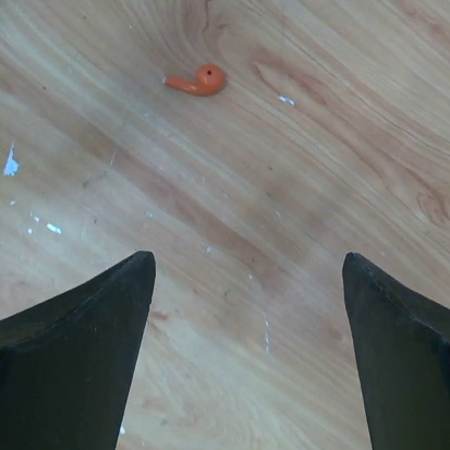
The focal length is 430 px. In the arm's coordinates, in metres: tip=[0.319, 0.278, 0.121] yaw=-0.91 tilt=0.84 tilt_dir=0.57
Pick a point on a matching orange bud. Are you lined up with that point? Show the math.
Matching orange bud: pixel (195, 81)
Spot straight below the gripper: (237, 237)
Error right in the picture ≈ -0.024 m
Error up in the picture ≈ 0.090 m
Picture right, in the arm's axes = (cos(yaw), sin(yaw)) = (cos(-0.91), sin(-0.91)) = (0.614, -0.790)
Picture up, in the arm's axes = (-sin(yaw), cos(yaw)) = (0.790, 0.614)
Move = error right × picture right + error up × picture up = -0.024 × (0.614, -0.790) + 0.090 × (0.790, 0.614) = (0.056, 0.074) m
Goal = tip + move = (0.319, 0.278) + (0.056, 0.074) = (0.375, 0.352) m
Length of the move = √(0.056² + 0.074²) = 0.093 m
Lined up (within 0.02 m)? 0.093 ≥ 0.02, so no
